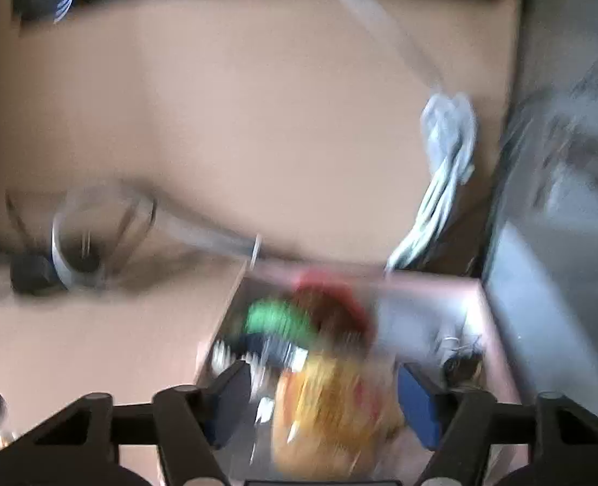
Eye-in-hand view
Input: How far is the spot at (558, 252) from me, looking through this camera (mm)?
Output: 250 millimetres.
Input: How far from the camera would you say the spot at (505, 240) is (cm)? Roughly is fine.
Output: 29 centimetres.
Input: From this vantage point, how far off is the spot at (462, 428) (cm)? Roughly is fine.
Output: 7 centimetres.
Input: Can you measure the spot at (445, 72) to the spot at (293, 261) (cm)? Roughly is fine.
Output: 25 centimetres.
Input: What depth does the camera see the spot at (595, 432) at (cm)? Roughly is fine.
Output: 6 centimetres.
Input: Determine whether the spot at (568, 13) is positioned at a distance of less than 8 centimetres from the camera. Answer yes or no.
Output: No.
